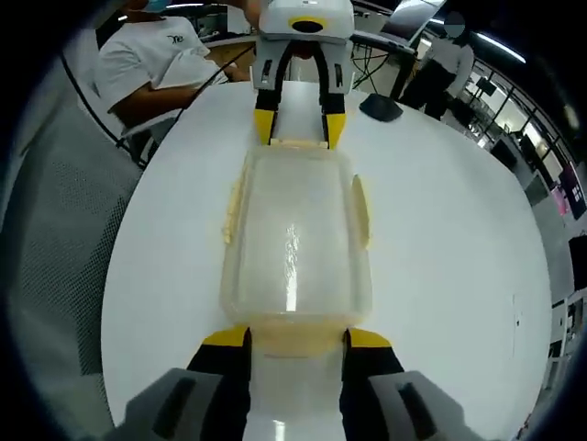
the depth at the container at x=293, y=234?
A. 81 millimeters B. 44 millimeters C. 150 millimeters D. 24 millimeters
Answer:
C
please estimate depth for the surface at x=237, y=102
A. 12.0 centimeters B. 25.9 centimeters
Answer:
B
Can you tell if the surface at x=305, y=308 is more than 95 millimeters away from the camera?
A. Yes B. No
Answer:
A
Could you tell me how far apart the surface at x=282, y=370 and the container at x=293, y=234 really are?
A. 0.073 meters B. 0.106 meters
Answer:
B
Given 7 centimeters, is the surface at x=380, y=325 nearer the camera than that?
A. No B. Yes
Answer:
A
